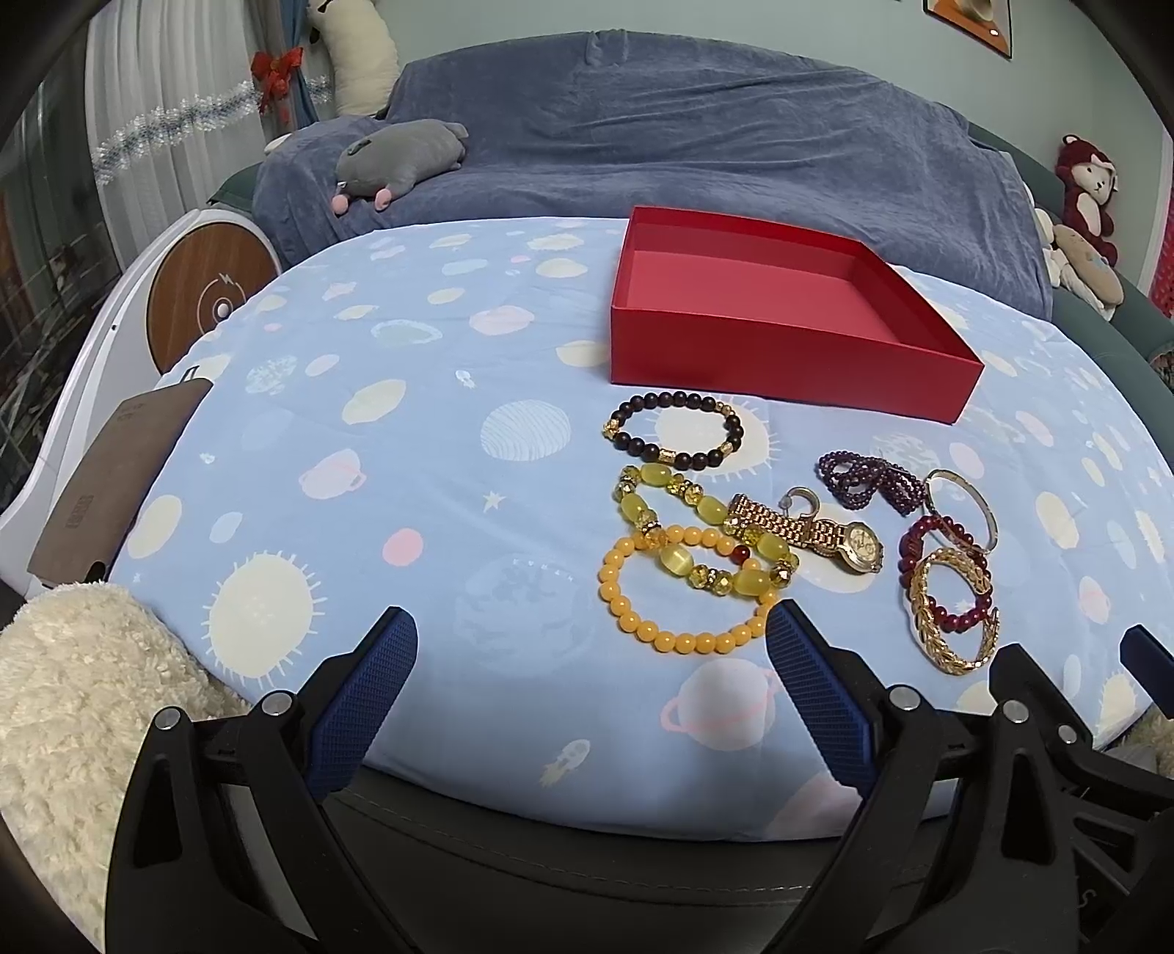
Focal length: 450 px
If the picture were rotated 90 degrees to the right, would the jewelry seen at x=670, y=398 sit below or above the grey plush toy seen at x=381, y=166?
below
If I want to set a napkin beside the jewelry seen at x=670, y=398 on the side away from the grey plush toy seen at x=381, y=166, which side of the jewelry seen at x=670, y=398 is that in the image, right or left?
right
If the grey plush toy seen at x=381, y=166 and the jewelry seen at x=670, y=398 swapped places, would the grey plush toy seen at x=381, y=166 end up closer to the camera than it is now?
yes
